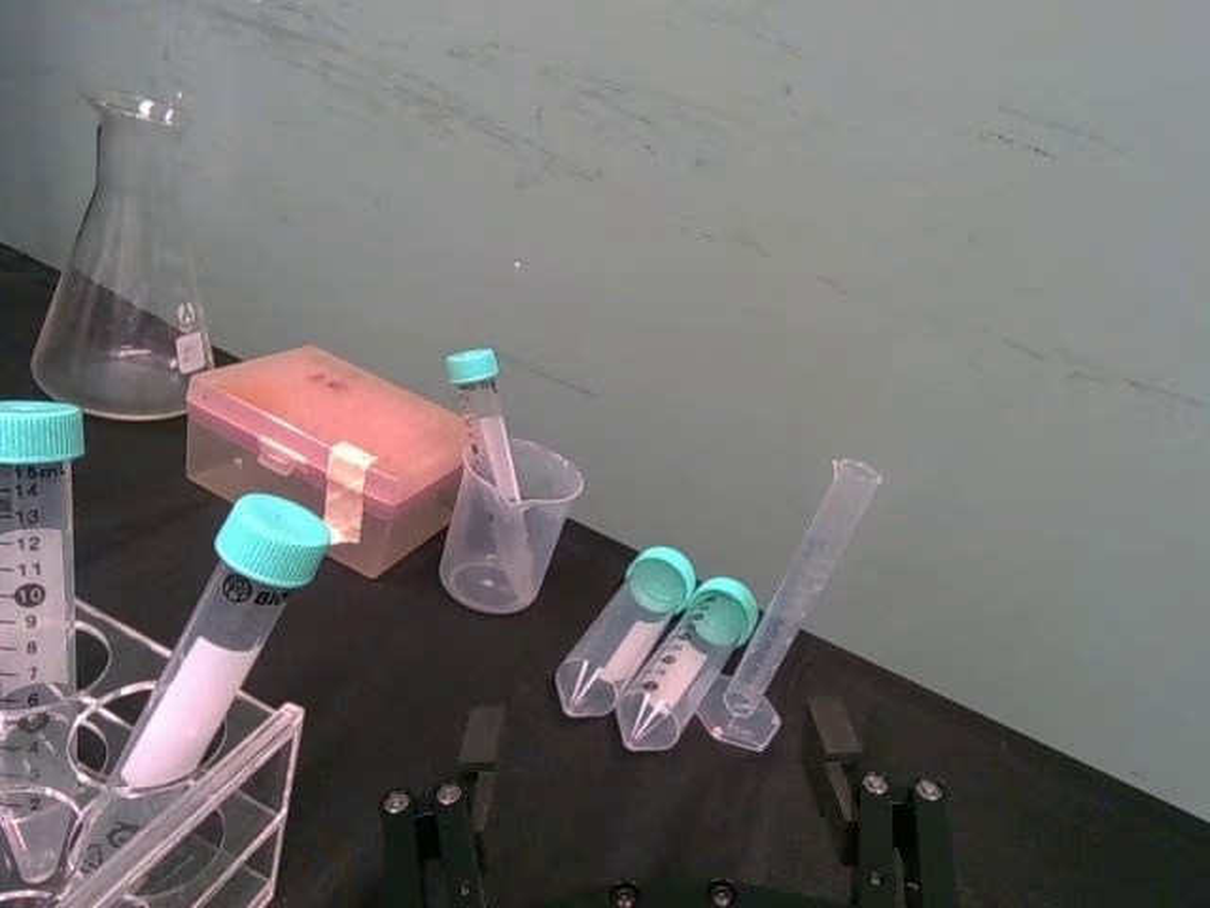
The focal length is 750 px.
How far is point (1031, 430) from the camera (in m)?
0.569
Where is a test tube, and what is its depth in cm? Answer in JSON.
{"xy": [619, 642], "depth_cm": 34.3}
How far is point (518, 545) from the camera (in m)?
0.339
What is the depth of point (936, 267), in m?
0.557
